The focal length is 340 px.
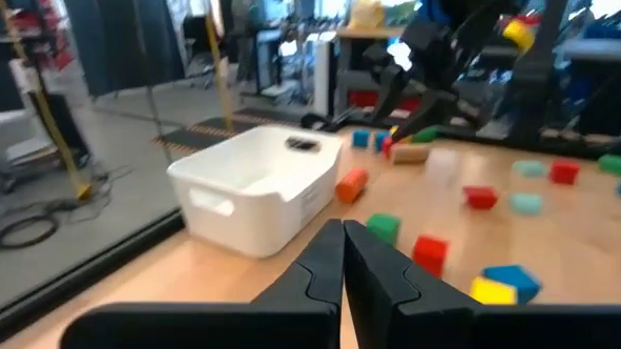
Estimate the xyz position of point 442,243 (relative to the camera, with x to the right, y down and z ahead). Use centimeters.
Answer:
(12.9, 6.7, 33.1)

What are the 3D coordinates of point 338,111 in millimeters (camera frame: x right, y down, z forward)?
(220, -484, 2660)

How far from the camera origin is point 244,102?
14.917ft

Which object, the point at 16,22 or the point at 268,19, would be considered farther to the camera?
the point at 268,19

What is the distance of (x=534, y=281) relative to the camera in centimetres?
29.6

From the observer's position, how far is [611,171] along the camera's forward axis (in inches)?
21.59

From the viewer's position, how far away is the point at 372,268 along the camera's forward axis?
73mm

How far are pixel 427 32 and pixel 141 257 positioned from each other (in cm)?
40.0

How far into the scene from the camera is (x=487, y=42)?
1.419 feet

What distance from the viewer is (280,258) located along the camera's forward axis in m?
0.360

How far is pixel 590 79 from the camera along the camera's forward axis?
846mm

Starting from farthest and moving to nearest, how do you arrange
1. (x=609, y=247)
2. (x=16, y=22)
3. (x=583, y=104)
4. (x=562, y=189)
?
(x=16, y=22) → (x=583, y=104) → (x=562, y=189) → (x=609, y=247)

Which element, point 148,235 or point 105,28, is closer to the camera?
point 148,235

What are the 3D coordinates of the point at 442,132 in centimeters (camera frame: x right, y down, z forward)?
(27.5, -8.6, 70.9)

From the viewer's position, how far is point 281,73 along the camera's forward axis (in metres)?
4.581

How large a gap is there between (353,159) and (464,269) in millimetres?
308

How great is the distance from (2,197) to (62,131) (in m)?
0.590

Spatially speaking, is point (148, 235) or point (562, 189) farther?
point (562, 189)

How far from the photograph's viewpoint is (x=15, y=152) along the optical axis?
99.27 inches

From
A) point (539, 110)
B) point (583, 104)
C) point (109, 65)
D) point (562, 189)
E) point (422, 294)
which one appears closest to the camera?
point (422, 294)

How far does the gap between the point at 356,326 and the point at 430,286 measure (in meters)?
0.033

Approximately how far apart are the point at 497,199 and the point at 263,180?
324 mm

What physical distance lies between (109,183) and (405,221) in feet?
8.329
